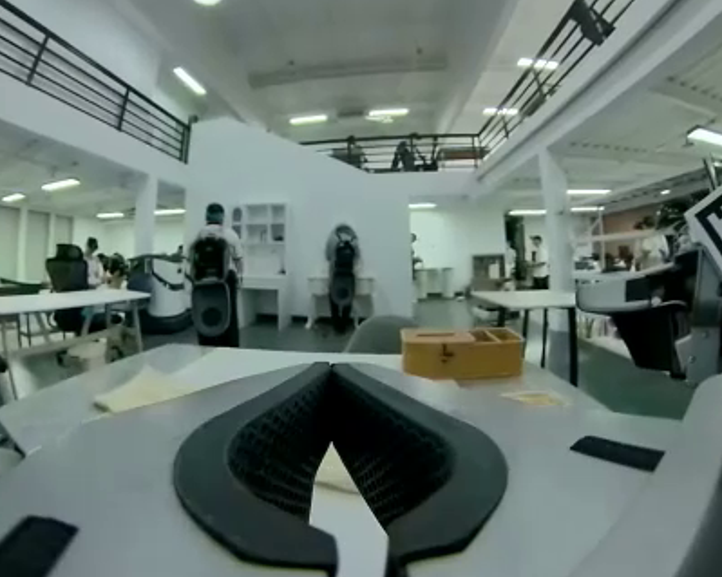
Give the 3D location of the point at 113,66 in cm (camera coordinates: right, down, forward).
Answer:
(-362.8, -311.6, 218.0)

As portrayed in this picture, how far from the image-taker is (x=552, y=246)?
10.562 ft

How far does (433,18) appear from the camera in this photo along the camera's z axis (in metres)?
4.084

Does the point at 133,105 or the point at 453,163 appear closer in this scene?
the point at 133,105

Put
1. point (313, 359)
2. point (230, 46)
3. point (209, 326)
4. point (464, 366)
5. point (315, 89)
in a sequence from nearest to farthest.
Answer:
1. point (464, 366)
2. point (313, 359)
3. point (209, 326)
4. point (230, 46)
5. point (315, 89)

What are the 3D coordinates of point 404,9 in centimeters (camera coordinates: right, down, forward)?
(111.0, -559.6, 385.1)

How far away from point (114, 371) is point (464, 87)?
25.528ft

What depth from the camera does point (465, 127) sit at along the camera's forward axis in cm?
768.9

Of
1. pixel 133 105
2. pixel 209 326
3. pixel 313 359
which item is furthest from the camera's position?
pixel 133 105

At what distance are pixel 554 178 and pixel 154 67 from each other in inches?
262.89

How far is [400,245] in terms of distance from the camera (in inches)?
166.78

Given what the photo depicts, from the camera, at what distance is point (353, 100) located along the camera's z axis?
7.122 metres

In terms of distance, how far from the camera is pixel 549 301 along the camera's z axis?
65.34 inches

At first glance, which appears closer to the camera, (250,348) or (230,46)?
(250,348)

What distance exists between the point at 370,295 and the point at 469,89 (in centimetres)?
548.9

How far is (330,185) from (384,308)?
2126 millimetres

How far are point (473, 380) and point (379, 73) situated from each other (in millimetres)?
7802

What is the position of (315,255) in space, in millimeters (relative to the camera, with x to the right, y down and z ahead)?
(-698, -498, 4202)

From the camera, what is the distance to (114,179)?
10.768 feet

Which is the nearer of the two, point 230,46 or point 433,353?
point 433,353

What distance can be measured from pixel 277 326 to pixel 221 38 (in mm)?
6458

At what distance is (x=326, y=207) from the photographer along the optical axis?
13.583 feet

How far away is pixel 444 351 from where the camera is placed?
2.243 feet
